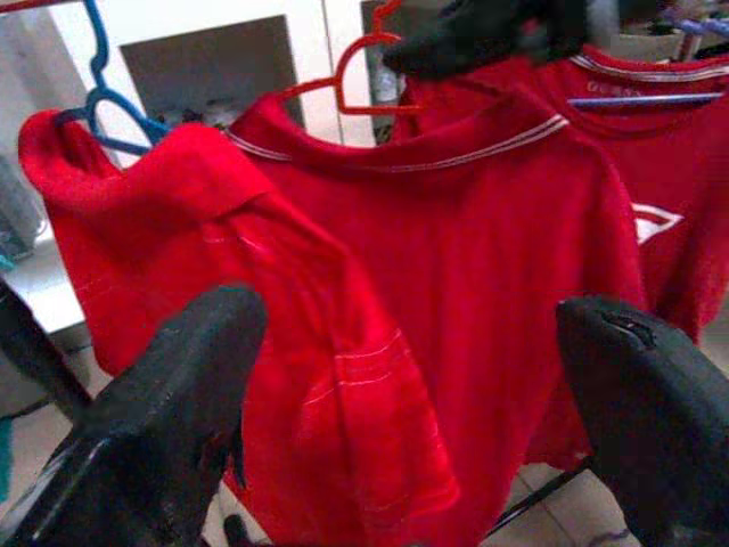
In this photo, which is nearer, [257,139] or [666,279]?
[257,139]

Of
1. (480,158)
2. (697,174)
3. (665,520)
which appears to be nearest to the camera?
(665,520)

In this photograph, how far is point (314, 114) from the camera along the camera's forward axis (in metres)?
0.783

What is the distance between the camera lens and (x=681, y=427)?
0.064 metres

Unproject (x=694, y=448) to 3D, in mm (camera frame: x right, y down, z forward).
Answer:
(44, 23, 62)

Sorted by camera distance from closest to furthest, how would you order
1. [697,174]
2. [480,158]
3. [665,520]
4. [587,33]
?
1. [665,520]
2. [587,33]
3. [480,158]
4. [697,174]

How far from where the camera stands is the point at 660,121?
42.5cm

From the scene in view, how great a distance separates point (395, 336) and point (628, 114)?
1.115 ft

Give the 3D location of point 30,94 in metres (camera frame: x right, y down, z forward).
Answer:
(-0.645, -0.347, 0.886)

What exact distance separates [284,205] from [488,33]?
0.139m

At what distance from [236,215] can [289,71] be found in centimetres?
60.0

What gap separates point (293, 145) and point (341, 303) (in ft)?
0.484

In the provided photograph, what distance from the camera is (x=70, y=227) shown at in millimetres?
278

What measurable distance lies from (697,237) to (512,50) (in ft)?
1.157

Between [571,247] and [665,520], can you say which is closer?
[665,520]

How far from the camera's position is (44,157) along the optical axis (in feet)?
0.882

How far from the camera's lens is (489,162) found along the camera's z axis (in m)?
0.312

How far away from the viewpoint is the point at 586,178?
305 mm

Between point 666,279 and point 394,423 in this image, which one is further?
point 666,279

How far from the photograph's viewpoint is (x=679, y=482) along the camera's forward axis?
0.212 ft

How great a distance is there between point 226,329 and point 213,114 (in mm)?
889

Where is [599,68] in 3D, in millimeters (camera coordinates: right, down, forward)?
(212, -186, 415)

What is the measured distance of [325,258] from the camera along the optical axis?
0.242 m
